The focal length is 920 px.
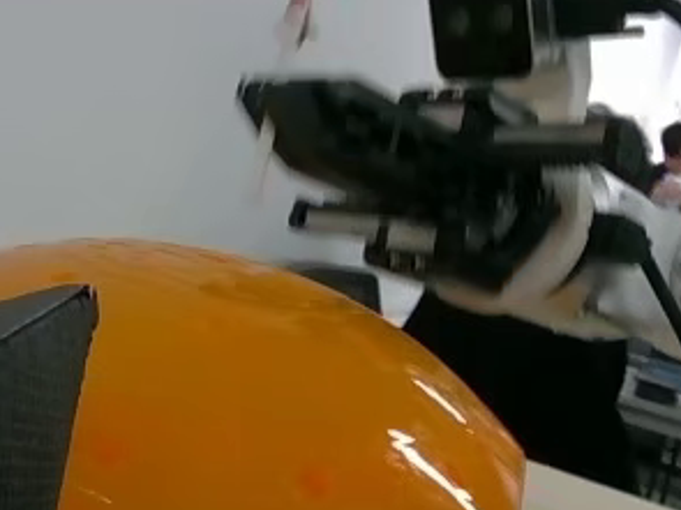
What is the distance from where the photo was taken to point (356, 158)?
0.246 meters

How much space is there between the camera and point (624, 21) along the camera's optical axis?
286mm

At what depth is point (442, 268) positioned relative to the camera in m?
0.288

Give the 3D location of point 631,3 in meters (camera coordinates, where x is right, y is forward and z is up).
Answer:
(0.090, 0.281, 0.078)

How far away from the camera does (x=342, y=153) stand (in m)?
0.243

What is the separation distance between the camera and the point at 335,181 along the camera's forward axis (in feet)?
0.840

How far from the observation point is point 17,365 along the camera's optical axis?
78 millimetres

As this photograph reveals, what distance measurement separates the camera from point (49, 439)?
8.6cm

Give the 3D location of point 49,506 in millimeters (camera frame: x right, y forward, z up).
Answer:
(-28, 87, -24)

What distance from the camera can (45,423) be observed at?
0.085 metres

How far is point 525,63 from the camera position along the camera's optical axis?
11.37 inches
